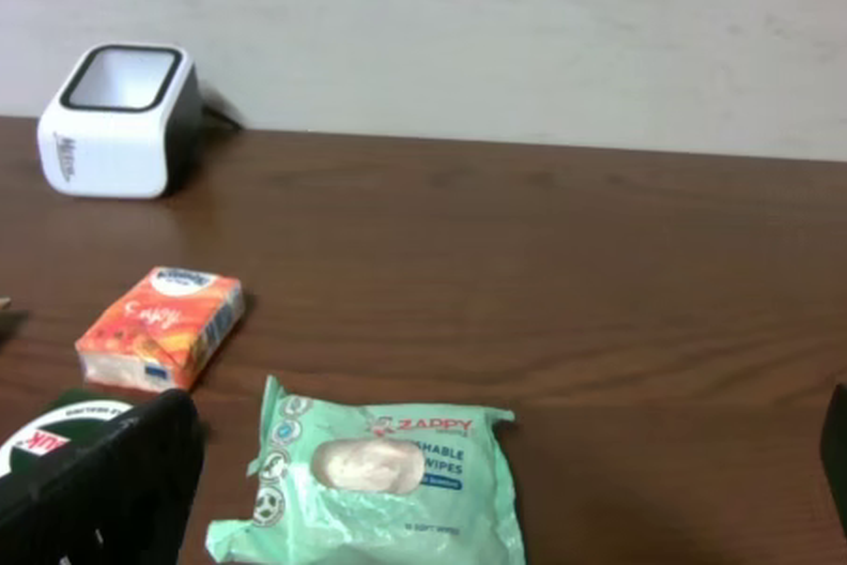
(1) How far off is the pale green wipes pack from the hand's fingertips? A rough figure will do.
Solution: approx. 16 cm
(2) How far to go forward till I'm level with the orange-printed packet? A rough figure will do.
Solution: approx. 17 cm
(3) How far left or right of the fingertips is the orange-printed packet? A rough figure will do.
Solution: left 18 cm
